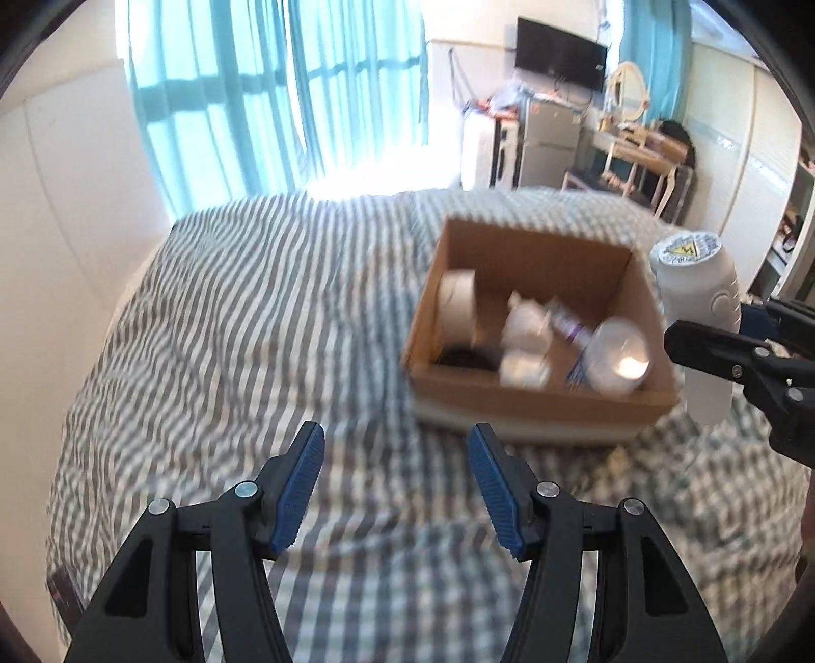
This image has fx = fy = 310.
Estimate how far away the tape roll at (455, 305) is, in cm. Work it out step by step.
Actual size ≈ 7.3 cm
Edges: (455, 270), (457, 346)
Apparent size = sqrt((457 - 455)^2 + (346 - 270)^2) = 76 px
Depth = focal length * actual size / apparent size = 310 * 7.3 / 76 = 29.8 cm
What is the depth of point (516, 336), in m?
0.288
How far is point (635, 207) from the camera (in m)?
0.388
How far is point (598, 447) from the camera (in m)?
0.243
